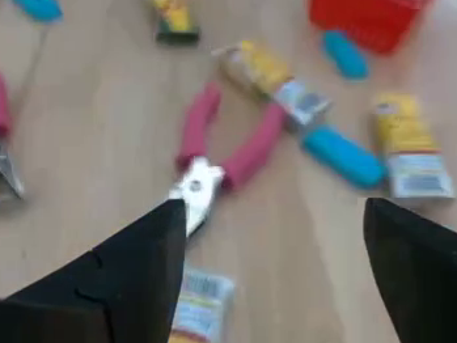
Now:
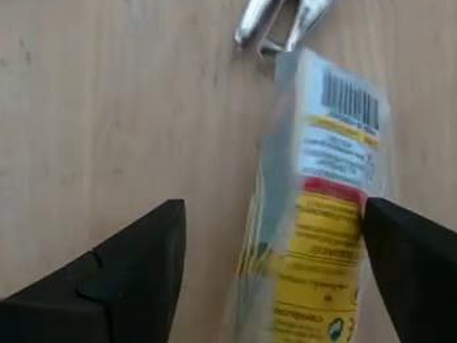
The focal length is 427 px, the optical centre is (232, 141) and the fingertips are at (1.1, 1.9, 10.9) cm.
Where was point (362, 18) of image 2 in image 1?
[220, 233]
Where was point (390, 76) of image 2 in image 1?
[235, 266]
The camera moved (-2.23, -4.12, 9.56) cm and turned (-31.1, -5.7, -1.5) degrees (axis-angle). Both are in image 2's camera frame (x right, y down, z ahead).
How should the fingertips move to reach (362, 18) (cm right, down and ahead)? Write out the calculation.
Same point in image 1: (220, 233)
Lens distortion: small
Without the rotation = (220, 233) rotated by (31.1, 5.7, 1.5) degrees = (265, -6)
Shift in x = 265 - 362 = -97 px
Pixels from centre = 265 - 232 = 33 px
Depth = (focal length * move right - pixels from centre * move ahead) / shift = (427 * (-2.23) - 33 * 9.56) / (-97) = (-952.21 - 315.48) / (-97) = -1267.69 / (-97) = 13.1 cm
Right of the camera = (x - centre x) * depth / focal length = (362 - 232) * 13.1 / 427 = 4.0 cm
Down from the camera = (y - centre y) * depth / focal length = (18 - 141) * 13.1 / 427 = -3.8 cm
From the fingertips = (right, down, depth) - fingertips = (4.0, -3.8, 13.1) - (1.1, 1.9, 10.9) = (2.9, -5.7, 2.2) cm
Between the fingers? no
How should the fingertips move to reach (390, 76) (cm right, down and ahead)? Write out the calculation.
Same point in image 1: (235, 266)
Lens distortion: small
Without the rotation = (235, 266) rotated by (31.1, 5.7, 1.5) degrees = (278, 29)
Shift in x = 278 - 390 = -112 px
Pixels from centre = 278 - 232 = 46 px
Depth = (focal length * move right - pixels from centre * move ahead) / shift = (427 * (-2.23) - 46 * 9.56) / (-112) = (-952.21 - 439.76) / (-112) = -1391.97 / (-112) = 12.4 cm
Right of the camera = (x - centre x) * depth / focal length = (390 - 232) * 12.4 / 427 = 4.6 cm
Down from the camera = (y - centre y) * depth / focal length = (76 - 141) * 12.4 / 427 = -1.9 cm
From the fingertips = (right, down, depth) - fingertips = (4.6, -1.9, 12.4) - (1.1, 1.9, 10.9) = (3.5, -3.8, 1.5) cm
Between the fingers? no
